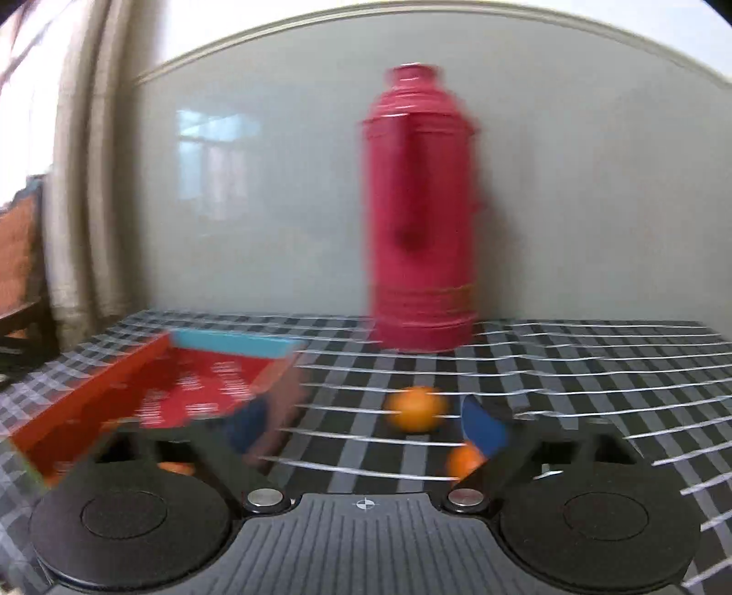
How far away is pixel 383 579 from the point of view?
0.127ft

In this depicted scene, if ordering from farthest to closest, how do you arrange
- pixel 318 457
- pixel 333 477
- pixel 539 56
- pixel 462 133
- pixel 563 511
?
pixel 539 56 > pixel 462 133 > pixel 318 457 > pixel 333 477 > pixel 563 511

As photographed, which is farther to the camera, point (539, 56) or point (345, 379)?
point (539, 56)

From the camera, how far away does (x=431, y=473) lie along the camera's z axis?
0.703 feet

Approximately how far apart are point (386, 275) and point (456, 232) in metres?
0.10

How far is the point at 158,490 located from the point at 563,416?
29.9cm

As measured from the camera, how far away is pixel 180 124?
0.52 metres

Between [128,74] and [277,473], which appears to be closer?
[277,473]

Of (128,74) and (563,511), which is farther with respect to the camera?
(128,74)

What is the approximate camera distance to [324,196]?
51.8 cm

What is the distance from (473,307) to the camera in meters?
0.42

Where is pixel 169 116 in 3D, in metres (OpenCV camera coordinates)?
(-0.399, -0.409, 0.522)

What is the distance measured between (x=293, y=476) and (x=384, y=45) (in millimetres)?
591

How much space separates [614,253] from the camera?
0.45 metres

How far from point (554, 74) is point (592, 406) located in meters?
0.49

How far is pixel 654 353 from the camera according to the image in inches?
13.15

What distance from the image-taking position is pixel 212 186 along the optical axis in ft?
1.80

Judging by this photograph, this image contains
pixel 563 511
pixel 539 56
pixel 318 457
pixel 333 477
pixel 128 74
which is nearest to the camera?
pixel 563 511

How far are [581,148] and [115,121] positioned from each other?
960mm

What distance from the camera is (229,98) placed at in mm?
493

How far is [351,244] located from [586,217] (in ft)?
1.26

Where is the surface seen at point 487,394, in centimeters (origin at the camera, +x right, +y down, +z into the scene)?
(11.4, 7.2, 30.2)

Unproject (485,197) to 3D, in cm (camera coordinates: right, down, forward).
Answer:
(18.0, -18.0, 47.1)
